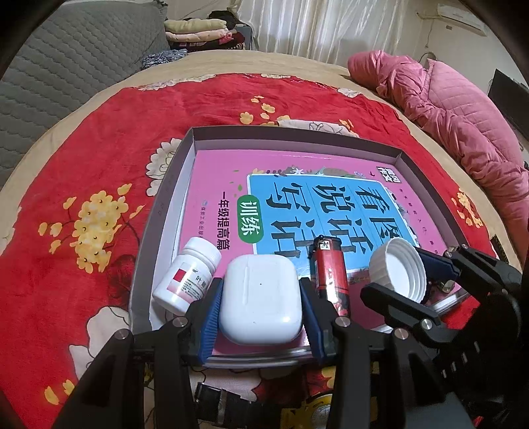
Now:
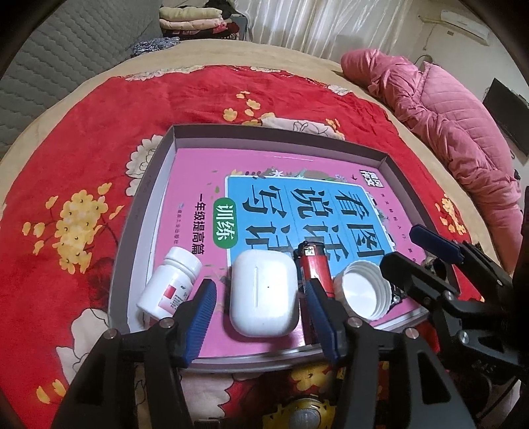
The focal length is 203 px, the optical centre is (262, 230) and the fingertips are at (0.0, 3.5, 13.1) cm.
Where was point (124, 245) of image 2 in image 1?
[146, 242]
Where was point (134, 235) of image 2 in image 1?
[157, 232]
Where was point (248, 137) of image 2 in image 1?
[267, 138]
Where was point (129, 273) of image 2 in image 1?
[152, 269]
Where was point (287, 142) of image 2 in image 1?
[305, 141]
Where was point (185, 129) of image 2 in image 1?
[204, 131]
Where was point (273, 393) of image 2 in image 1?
[301, 390]
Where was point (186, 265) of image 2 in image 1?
[206, 254]
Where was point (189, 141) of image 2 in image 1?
[209, 143]
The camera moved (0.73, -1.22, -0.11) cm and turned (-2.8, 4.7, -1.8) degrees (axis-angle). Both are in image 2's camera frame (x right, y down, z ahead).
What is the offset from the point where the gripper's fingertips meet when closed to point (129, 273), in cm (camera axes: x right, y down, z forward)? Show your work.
In image 1: (152, 269)
Lens distortion: too large to triangulate
Depth by eye ≈ 11.1 cm
Right of the camera ≈ -8.7 cm
Down from the camera ≈ 2.8 cm
From the fingertips = (right, down, depth) - fingertips = (-8.7, 2.8, 11.1) - (0.0, 3.5, 13.1) = (-8.7, -0.7, -2.0) cm
If I closed now, would that point be between the fingertips? no
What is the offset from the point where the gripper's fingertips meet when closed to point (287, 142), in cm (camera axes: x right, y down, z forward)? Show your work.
In image 1: (305, 141)
Lens distortion: small
Corrected for the turn = (305, 141) rotated by (2.8, -4.7, 1.8) degrees = (292, 131)
Shift in y = 131 - 142 = -11 px
Pixels from centre = 131 - 230 = -99 px
Depth = (focal length * move down - pixels from centre * move ahead) / shift = (203 * (-1.22) - (-99) * (-0.11)) / (-11) = (-247.66 - 10.89) / (-11) = -258.55 / (-11) = 23.5 cm
Right of the camera ≈ 3.2 cm
Down from the camera ≈ -11.0 cm
From the fingertips = (right, down, depth) - fingertips = (3.2, -11.0, 23.5) - (0.0, 3.5, 13.1) = (3.2, -14.5, 10.4) cm
If I closed now, would that point be between the fingertips? no
